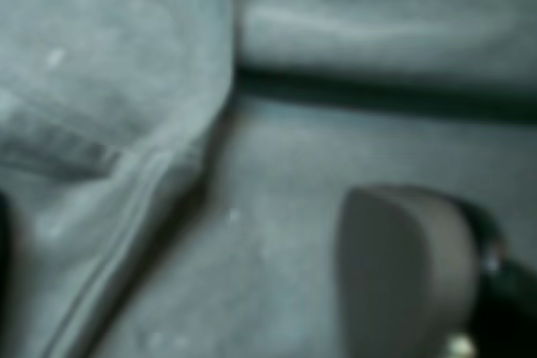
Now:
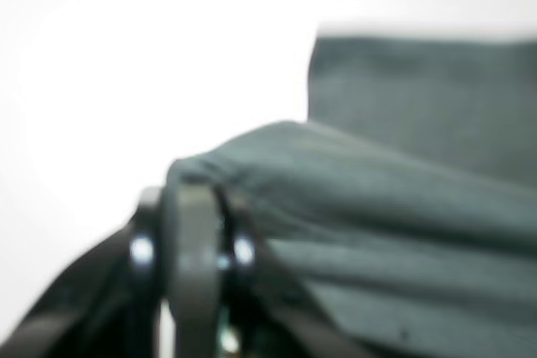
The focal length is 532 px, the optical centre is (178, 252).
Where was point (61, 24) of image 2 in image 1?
out of view
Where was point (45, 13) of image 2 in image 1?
out of view
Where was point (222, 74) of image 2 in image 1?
out of view
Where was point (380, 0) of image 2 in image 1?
out of view
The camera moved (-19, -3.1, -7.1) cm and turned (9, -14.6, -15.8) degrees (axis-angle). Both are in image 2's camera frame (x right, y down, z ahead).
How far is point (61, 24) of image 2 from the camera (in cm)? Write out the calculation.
In image 1: out of view, so can't triangulate
Estimated depth ≈ 26.3 cm
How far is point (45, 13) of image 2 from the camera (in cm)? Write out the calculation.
In image 1: out of view, so can't triangulate
Estimated depth ≈ 26.5 cm
